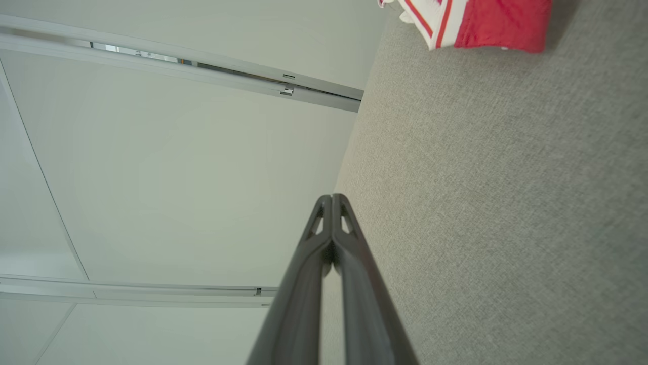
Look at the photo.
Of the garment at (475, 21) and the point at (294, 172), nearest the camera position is the garment at (475, 21).
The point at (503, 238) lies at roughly 15.6 cm from the camera.
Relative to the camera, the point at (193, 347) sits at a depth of 103.0 cm.
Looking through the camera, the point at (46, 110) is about 67.6 cm away.
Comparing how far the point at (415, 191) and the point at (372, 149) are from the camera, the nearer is the point at (415, 191).
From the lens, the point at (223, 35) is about 65.6 cm away.
